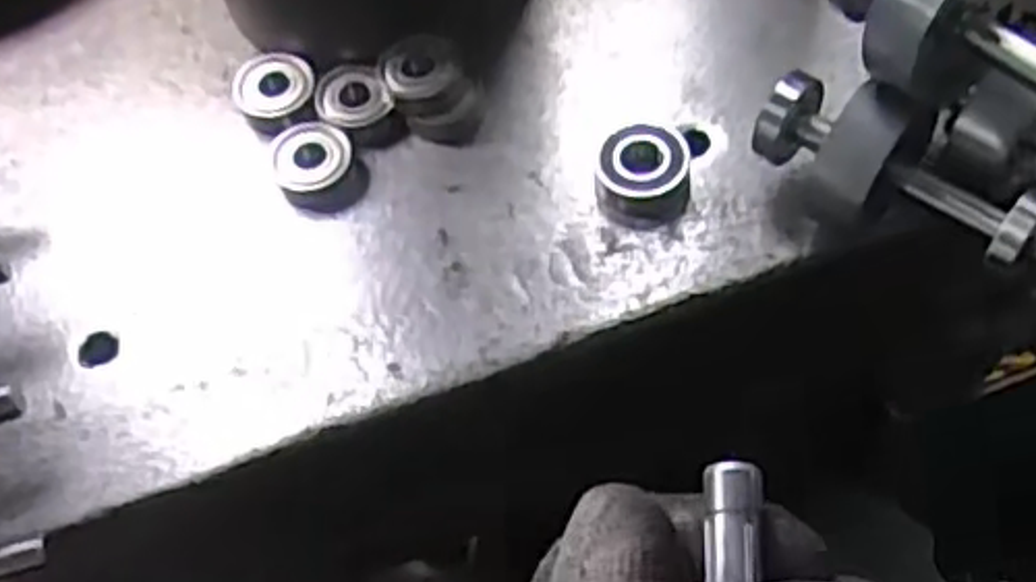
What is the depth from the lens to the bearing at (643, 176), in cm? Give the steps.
Edges: (645, 123), (645, 229)
Physical size across the view ≈ 3.8 cm
Apparent size = 229 - 123 = 106 px
Focal length ≈ 1180 px
Distance from the camera = focal length * physical size / apparent size = 1180 * 3.8 / 106 = 42.3 cm
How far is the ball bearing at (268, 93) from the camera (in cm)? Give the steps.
Edges: (231, 89), (314, 88)
Physical size across the view ≈ 3.2 cm
Apparent size = sqrt((314 - 231)^2 + (89 - 88)^2) = 83 px
Distance from the camera = focal length * physical size / apparent size = 1180 * 3.2 / 83 = 45.5 cm
